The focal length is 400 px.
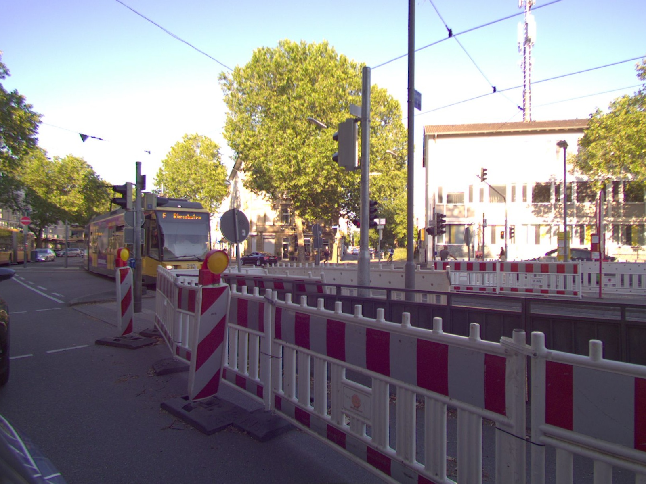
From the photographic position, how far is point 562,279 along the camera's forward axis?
12093 millimetres

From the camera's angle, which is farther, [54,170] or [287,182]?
[54,170]

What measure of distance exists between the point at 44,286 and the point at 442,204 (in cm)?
3117

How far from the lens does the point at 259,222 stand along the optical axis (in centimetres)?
5398

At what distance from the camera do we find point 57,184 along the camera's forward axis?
66.2m

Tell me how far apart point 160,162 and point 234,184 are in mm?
17124

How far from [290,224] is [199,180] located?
14738mm

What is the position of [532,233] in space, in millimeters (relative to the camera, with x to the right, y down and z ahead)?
(19256, -739, 36210)

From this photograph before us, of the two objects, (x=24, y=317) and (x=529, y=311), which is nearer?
(x=24, y=317)

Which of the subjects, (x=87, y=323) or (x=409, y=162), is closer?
(x=409, y=162)

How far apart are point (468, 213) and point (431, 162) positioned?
5.82 m

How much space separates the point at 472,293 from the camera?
149 inches

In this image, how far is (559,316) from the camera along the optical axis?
8937 millimetres

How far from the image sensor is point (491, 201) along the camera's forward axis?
128 ft

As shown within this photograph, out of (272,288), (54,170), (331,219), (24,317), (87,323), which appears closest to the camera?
(272,288)

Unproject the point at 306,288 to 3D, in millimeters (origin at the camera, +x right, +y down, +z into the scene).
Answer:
(-211, 580, 5233)

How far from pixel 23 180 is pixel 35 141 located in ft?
101

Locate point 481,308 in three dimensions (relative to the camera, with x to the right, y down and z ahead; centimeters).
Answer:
(409, 167, 1024)

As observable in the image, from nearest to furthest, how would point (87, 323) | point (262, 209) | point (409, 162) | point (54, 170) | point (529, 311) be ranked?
point (409, 162) < point (87, 323) < point (529, 311) < point (262, 209) < point (54, 170)

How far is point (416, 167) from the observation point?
453 centimetres

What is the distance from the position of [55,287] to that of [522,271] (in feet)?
55.3

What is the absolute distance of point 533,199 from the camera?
3821 cm

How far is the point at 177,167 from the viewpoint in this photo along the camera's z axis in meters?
59.4
